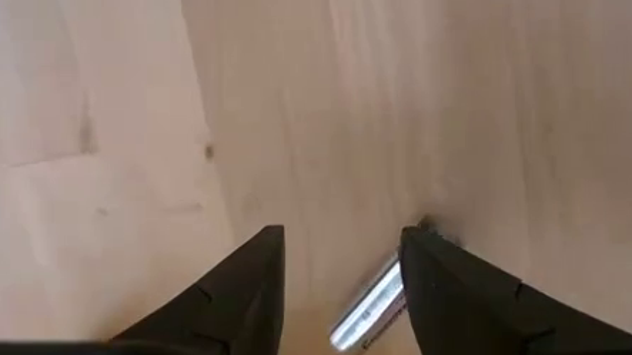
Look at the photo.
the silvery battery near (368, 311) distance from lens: 15 cm
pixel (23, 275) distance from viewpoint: 19 cm
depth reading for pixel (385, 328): 14 cm
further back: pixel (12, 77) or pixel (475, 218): Pixel (12, 77)
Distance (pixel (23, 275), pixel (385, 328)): 15 cm
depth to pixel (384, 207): 14 cm
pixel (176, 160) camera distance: 15 cm
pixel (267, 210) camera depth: 15 cm
